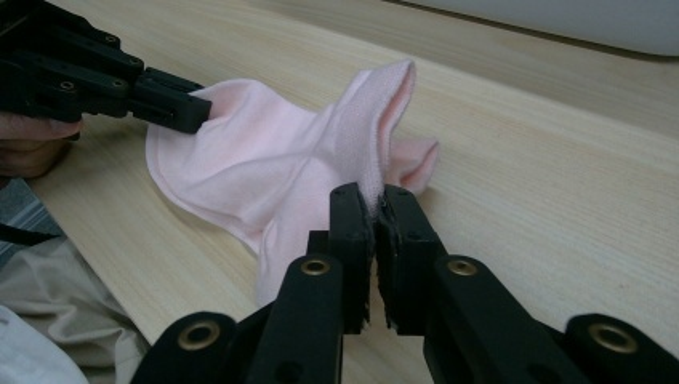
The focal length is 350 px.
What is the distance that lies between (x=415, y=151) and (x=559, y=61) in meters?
0.112

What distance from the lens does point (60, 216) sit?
20.9cm

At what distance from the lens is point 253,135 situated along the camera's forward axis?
7.59 inches

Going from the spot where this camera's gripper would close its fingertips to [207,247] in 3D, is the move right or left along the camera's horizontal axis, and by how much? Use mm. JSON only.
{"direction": "left", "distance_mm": 75}

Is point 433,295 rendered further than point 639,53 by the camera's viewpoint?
No

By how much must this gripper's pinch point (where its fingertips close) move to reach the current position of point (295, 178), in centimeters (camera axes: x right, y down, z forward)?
(-2.8, -1.2, 4.3)

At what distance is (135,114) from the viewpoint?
19.2 centimetres

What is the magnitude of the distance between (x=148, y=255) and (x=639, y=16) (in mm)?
264

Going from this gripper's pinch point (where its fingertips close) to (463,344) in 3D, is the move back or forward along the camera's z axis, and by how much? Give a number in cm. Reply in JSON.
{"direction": "back", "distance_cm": 5.5}

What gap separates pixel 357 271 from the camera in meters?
0.078

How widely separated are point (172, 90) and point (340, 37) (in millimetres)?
117

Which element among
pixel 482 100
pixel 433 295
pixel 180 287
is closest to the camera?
pixel 433 295

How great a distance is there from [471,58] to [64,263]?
0.941 feet

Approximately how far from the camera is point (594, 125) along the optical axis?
0.544 feet

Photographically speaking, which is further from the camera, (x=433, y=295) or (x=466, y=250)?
(x=466, y=250)

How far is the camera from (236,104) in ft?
0.656

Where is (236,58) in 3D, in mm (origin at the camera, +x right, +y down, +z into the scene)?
(-76, -99, 256)

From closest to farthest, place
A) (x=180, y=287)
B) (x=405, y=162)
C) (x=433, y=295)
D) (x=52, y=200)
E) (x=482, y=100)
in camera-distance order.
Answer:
(x=433, y=295) → (x=405, y=162) → (x=180, y=287) → (x=482, y=100) → (x=52, y=200)

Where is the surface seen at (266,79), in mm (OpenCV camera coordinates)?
(-49, -76, 236)

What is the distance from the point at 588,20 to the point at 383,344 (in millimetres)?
186

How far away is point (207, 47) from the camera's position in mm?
273

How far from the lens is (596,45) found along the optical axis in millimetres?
190

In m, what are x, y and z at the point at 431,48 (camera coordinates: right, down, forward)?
(0.058, -0.089, 0.217)

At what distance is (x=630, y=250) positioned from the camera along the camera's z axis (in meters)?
0.135

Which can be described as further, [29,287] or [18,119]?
[29,287]

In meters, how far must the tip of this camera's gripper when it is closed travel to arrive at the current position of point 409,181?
0.043

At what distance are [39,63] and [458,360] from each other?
0.215m
